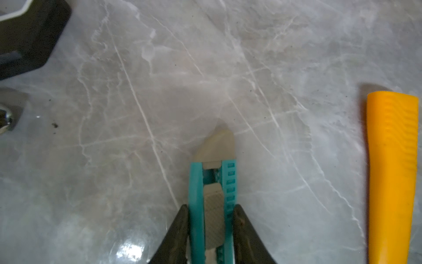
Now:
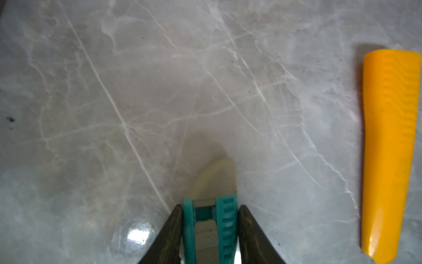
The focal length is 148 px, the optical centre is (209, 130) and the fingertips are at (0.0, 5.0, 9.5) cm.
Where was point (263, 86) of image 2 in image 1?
[277, 114]
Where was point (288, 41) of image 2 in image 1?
[300, 76]
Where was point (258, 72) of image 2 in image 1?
[273, 101]
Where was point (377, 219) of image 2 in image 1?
[384, 248]
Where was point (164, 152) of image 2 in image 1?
[185, 166]
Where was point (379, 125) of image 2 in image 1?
[383, 157]
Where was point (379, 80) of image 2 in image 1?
[381, 117]
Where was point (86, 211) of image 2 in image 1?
[109, 216]
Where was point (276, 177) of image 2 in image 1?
[286, 199]
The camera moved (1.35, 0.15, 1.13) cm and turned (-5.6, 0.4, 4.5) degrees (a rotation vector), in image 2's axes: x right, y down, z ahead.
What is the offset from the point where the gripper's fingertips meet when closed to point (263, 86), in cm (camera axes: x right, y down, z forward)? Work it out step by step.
Same point in image 1: (277, 114)
Lens distortion: small
Without the rotation = (277, 114) rotated by (5.6, -0.4, -4.5) degrees = (275, 94)
Parallax in x = 275 - 263 = 12 px
Pixels from centre = 275 - 209 = 66 px
Depth = (focal length * move right - pixels from centre * move ahead) / parallax = (148 * 1.35 - 66 * 1.13) / 12 = (199.8 - 74.58) / 12 = 125.22 / 12 = 10.4 cm
Right of the camera ~ 3.8 cm
Down from the camera ~ -2.9 cm
From the fingertips = (right, down, depth) - fingertips = (3.8, -2.9, 10.4) - (0.0, 5.0, 9.5) = (3.8, -7.9, 0.9) cm
Would closing now pinch that exact spot? no
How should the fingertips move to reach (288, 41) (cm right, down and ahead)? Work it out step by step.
Same point in image 1: (300, 76)
Lens distortion: small, but non-square pixels can throw off triangulation
Estimated depth ~ 11.1 cm
Right of the camera ~ 5.9 cm
Down from the camera ~ -6.3 cm
From the fingertips = (right, down, depth) - fingertips = (5.9, -6.3, 11.1) - (0.0, 5.0, 9.5) = (5.9, -11.3, 1.6) cm
Would closing now pinch that exact spot? no
